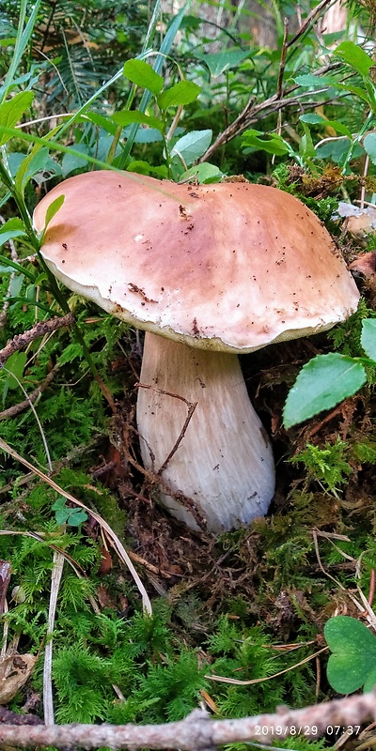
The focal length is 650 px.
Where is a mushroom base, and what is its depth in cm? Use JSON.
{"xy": [205, 439], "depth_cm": 28.4}
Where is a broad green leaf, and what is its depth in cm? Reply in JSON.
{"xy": [322, 387], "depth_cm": 18.4}
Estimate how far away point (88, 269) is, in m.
0.226
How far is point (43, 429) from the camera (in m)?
0.308
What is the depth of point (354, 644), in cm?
21.2
